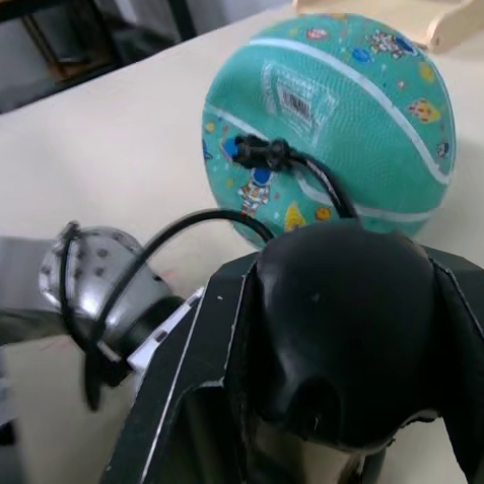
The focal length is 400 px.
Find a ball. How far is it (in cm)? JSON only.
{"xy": [335, 83], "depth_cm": 21.6}
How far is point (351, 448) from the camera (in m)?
0.061
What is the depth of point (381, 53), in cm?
22.8
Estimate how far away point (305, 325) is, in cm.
6.6
